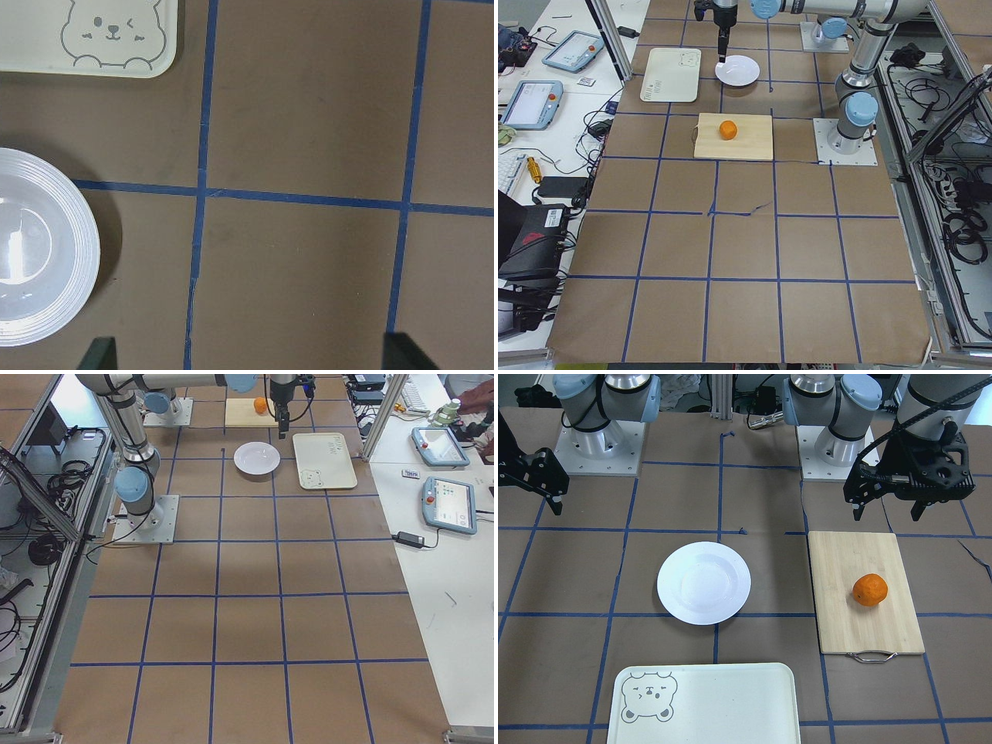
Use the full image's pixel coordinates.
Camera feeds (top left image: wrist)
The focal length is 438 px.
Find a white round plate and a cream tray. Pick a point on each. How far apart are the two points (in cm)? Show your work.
White round plate: pixel (1, 246), depth ≈ 50.7 cm
Cream tray: pixel (7, 18), depth ≈ 48.4 cm
Offset in the image plane ≈ 25.7 cm
Depth offset = 50.7 − 48.4 = 2.3 cm
Straight-line distance = √(offset in the image plane² + depth offset²) = √(25.7² + 2.3²) = 25.8 cm
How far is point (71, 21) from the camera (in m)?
0.484
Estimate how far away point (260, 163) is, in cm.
50.4
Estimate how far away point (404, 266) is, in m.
0.518
